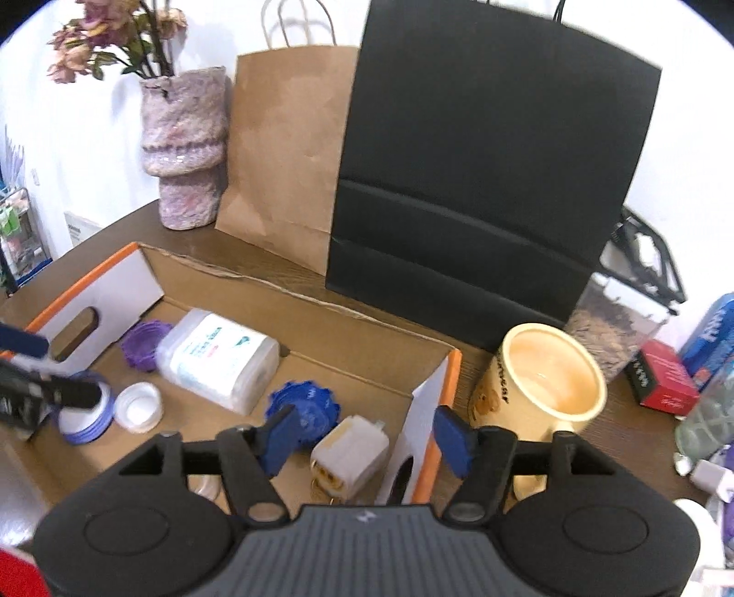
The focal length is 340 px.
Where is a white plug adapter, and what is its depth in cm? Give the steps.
Location: (351, 448)
Opposite edges: (327, 434), (372, 476)
Size in pixels = √((372 − 327)² + (476 − 434)²) = 62 px
Actual size ≈ 3.9 cm
Distance from the camera = focal length × actual size / size in pixels = 340 × 3.9 / 62 = 21.4 cm
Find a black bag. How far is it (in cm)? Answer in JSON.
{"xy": [482, 175], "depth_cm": 25.1}
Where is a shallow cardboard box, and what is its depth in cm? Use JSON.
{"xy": [138, 276], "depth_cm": 29.3}
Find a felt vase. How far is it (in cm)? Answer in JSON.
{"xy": [184, 138], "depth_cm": 34.7}
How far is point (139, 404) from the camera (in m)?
0.221
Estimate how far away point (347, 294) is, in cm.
38.1
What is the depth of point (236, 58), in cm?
34.3
